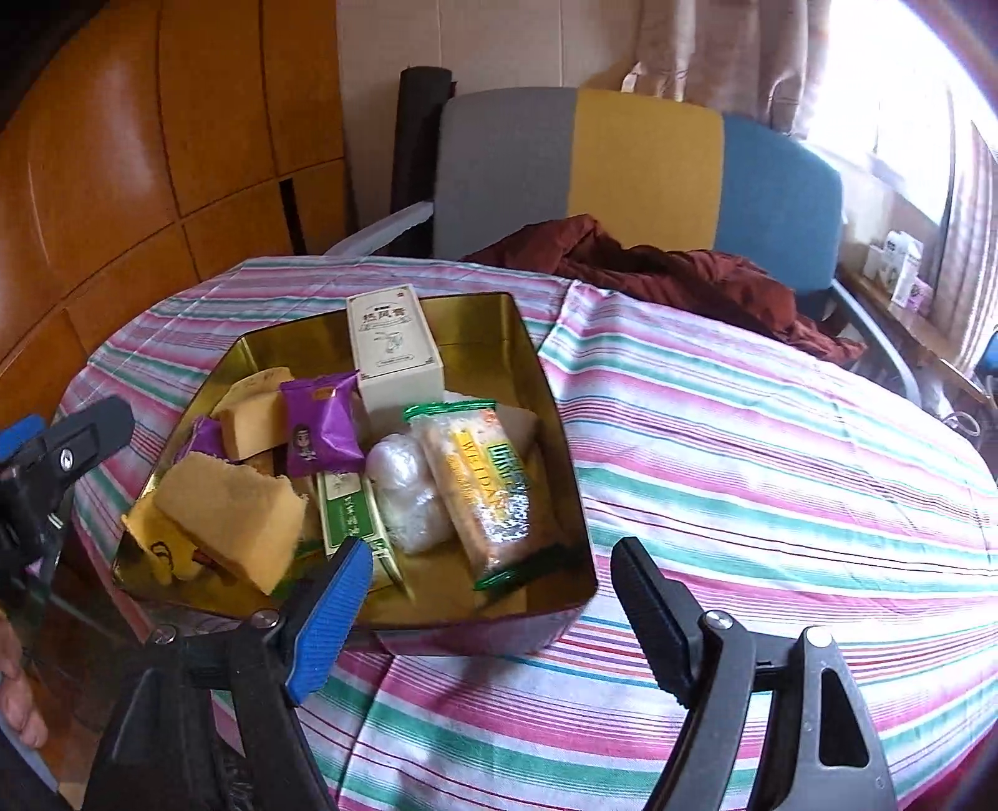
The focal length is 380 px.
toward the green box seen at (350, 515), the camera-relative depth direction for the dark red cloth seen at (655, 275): closer
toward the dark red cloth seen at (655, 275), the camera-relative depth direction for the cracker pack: farther
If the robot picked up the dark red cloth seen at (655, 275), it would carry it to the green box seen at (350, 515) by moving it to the left in the frame.
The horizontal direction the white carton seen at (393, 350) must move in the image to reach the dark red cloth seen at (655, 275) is right.
